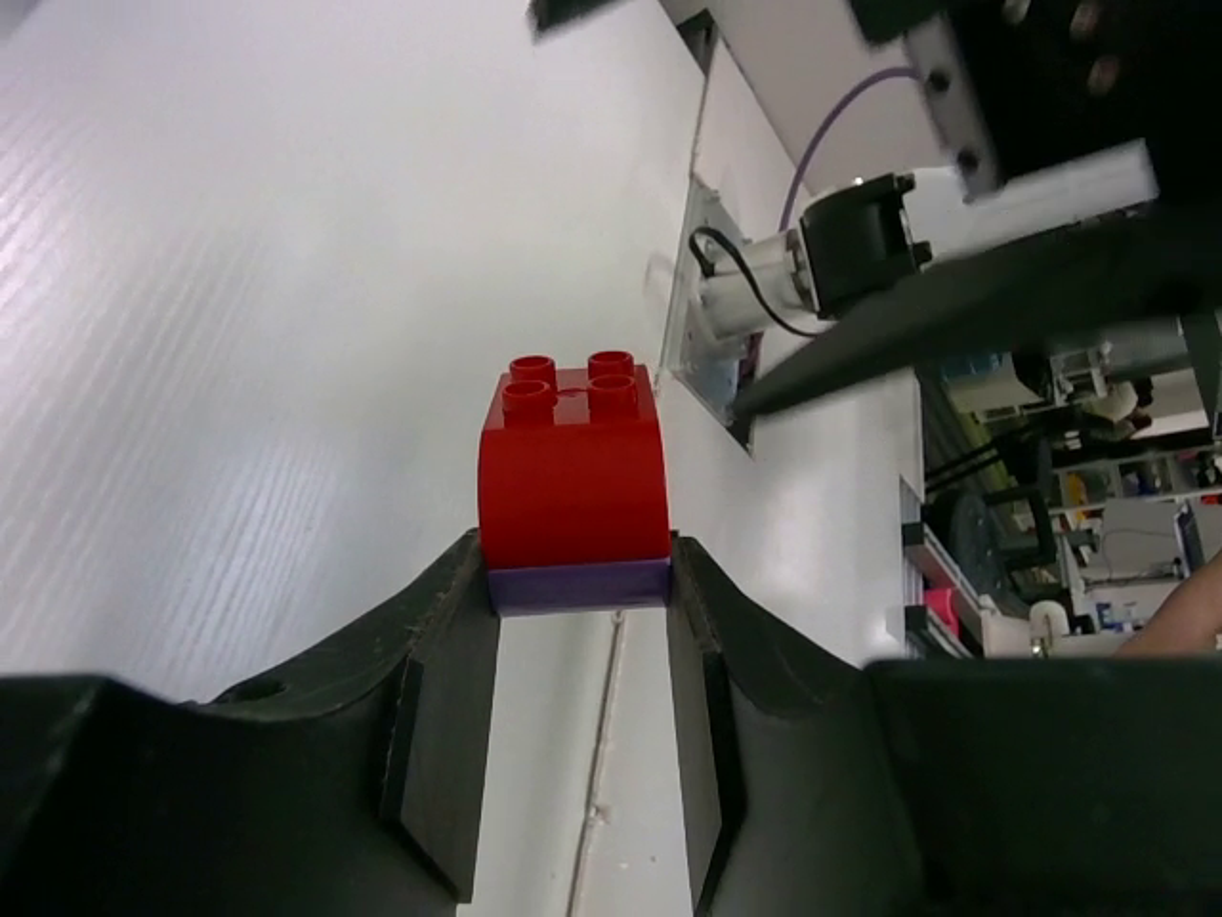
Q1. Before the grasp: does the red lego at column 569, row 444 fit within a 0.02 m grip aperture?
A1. No.

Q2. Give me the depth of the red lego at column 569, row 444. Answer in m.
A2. 0.129

